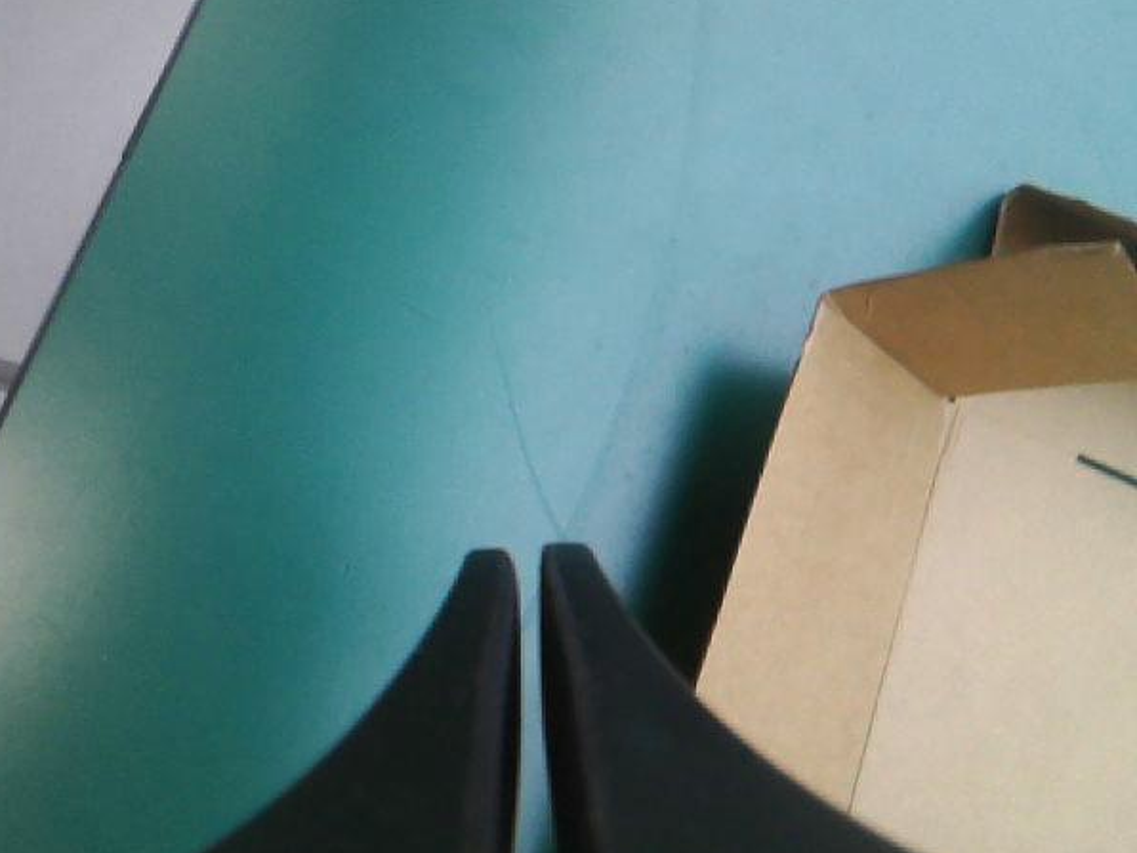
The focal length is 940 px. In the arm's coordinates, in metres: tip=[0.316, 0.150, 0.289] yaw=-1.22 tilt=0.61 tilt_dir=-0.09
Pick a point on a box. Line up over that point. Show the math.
Box: pixel (947, 514)
Where the gripper would land: (350, 574)
Offset right in the image ≈ 0.230 m
Offset up in the image ≈ 0.016 m
Image right, in the arm's axes = (cos(yaw), sin(yaw)) = (cos(-1.22), sin(-1.22)) = (0.344, -0.939)
Image up, in the arm's axes = (-sin(yaw), cos(yaw)) = (0.939, 0.344)
Move = offset right * image right + offset up * image up = 0.230 * (0.344, -0.939) + 0.016 * (0.939, 0.344) = (0.094, -0.210) m
Target = tip + move = (0.316, 0.150) + (0.094, -0.210) = (0.410, -0.060) m
Distance to move = sqrt(0.094^2 + (-0.210)^2) = 0.230 m
Lined up before moving (within 0.02 m)? 0.230 >= 0.02, so no
